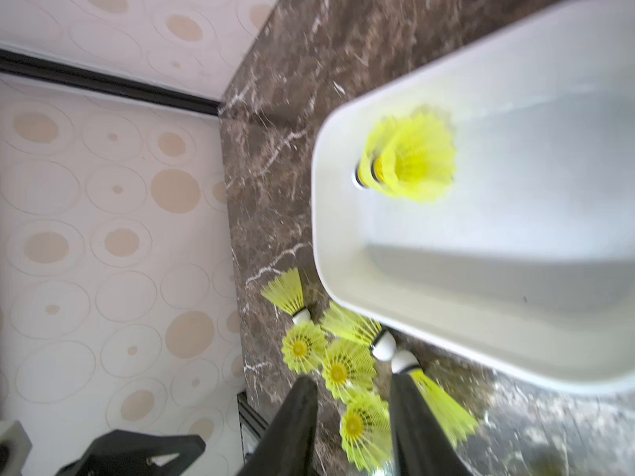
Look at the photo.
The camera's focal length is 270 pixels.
How far is it from the fingertips to the shuttlecock at pixel (347, 362)? Reply in plain English. Straight-line range from the fingertips to the shuttlecock at pixel (347, 362): 26.3 cm.
